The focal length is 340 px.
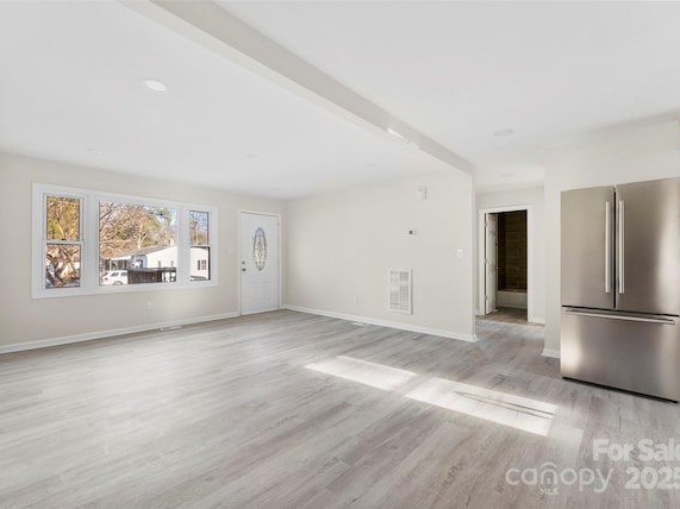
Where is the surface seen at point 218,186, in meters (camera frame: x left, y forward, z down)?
(2.28, 6.26, -1.28)

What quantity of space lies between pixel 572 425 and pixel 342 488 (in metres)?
1.82

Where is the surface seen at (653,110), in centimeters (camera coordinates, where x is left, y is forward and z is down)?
(-280, 305, -129)

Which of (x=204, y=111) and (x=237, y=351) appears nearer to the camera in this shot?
(x=204, y=111)

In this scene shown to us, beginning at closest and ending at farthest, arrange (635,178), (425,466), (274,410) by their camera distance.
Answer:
(425,466) < (274,410) < (635,178)

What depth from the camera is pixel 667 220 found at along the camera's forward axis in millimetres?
2899

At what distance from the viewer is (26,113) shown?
3118 millimetres

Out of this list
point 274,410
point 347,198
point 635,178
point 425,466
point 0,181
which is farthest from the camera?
point 347,198

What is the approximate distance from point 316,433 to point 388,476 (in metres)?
0.64

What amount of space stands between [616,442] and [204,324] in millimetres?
5758

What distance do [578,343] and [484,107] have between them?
2.42 metres

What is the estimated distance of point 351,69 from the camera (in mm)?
2438

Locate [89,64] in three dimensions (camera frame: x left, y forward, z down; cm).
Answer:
(175, 232, -133)

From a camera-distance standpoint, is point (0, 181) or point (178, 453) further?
point (0, 181)

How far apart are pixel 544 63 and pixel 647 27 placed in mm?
522

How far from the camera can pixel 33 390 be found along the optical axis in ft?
10.0

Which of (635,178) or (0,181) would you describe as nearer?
(635,178)

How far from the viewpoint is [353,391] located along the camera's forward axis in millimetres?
3102

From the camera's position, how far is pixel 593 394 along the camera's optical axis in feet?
10.0

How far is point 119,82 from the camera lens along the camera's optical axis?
8.38 ft

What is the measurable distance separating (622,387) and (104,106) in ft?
17.2

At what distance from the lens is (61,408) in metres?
2.72

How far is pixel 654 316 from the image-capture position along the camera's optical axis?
295 centimetres
